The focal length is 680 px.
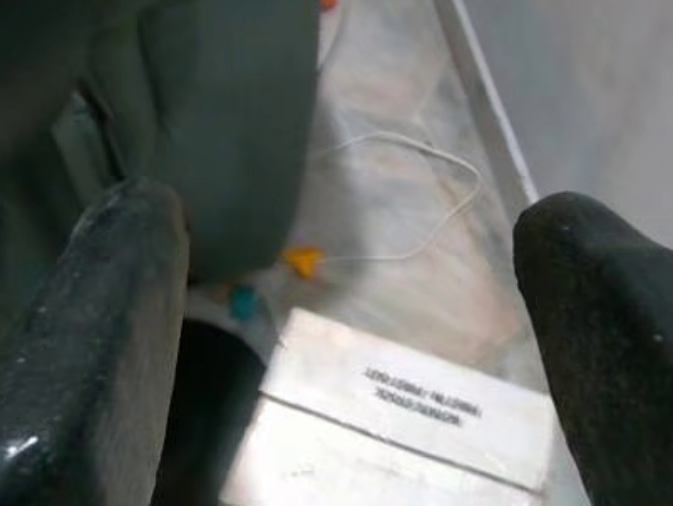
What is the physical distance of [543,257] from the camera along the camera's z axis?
9.3 cm

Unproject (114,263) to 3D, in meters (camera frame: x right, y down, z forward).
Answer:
(-0.024, 0.001, 0.074)

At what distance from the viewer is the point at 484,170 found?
1.01 meters

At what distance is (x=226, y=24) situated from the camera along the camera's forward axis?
1.750 feet

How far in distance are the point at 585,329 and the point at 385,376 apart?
59.4cm

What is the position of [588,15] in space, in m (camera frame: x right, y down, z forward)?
(0.268, -0.252, 0.707)

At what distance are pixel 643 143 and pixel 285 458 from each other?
1.435 ft

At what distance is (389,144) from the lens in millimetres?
1039

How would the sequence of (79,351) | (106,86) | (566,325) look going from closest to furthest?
(79,351), (566,325), (106,86)

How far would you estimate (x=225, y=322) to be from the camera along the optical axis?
0.87m

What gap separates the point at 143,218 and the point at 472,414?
60.7 centimetres

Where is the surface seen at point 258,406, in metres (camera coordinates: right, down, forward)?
(-0.072, 0.139, 0.638)

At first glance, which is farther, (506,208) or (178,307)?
(506,208)

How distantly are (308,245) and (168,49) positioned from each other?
444 millimetres

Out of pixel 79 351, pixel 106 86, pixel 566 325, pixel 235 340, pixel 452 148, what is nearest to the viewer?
pixel 79 351

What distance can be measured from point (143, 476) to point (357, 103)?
1040 millimetres

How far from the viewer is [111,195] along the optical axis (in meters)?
0.09

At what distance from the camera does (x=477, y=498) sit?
0.61 meters

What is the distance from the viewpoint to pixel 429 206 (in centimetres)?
98.1

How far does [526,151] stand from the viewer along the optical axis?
90.6 centimetres

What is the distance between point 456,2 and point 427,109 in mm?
190

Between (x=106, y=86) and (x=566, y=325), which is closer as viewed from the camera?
(x=566, y=325)
